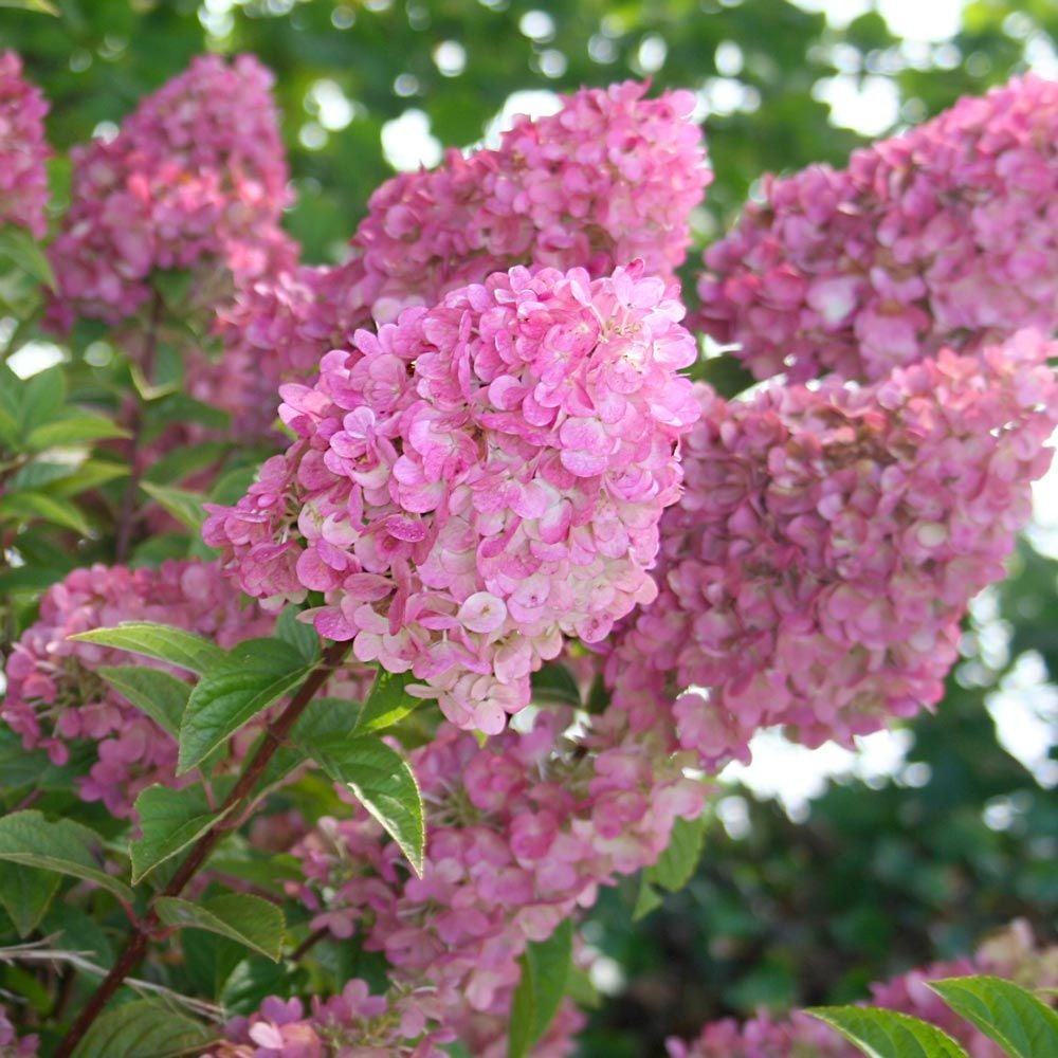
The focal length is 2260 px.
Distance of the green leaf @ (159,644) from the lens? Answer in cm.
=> 89.9 cm.
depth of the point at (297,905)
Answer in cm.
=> Close to 107.3 cm.
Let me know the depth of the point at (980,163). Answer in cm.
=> 112.9 cm, roughly.
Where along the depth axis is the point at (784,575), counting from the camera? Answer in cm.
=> It's 101.4 cm away.
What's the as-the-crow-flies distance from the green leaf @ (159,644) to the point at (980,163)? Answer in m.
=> Around 0.494 m.
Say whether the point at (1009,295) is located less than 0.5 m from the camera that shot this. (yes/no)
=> no
